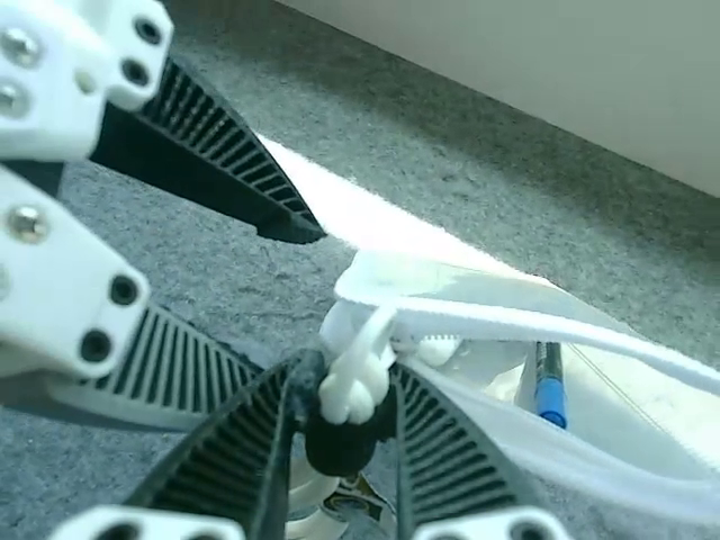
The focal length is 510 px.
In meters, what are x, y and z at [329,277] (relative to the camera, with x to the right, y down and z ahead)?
(-0.028, 0.004, 0.323)

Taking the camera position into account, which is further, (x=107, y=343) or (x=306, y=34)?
(x=306, y=34)

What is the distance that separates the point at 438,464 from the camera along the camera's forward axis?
0.298ft

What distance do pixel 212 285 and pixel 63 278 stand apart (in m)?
0.219

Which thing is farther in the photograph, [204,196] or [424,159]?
[424,159]

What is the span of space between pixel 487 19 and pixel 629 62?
124mm

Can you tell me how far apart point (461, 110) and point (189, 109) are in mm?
377

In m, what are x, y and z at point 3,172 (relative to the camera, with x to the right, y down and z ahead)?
(-0.062, -0.016, 0.085)

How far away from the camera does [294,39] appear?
500mm

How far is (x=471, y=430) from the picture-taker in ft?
0.325

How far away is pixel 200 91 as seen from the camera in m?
0.131

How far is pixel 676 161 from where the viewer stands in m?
0.434

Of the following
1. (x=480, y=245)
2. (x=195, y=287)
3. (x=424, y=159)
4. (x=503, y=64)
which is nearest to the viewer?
(x=195, y=287)

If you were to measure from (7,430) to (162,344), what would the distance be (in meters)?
0.190

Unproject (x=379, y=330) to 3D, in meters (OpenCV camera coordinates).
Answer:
(0.002, 0.015, 0.125)

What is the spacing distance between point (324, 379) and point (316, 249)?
225 millimetres

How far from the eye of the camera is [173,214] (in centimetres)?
33.6

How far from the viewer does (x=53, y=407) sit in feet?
0.319

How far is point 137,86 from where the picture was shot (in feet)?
0.374

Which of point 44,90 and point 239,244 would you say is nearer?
point 44,90

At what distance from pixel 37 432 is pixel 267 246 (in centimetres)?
15.8

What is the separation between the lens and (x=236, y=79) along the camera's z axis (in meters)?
0.441

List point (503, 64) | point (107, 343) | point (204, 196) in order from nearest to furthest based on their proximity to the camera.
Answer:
point (107, 343) → point (204, 196) → point (503, 64)
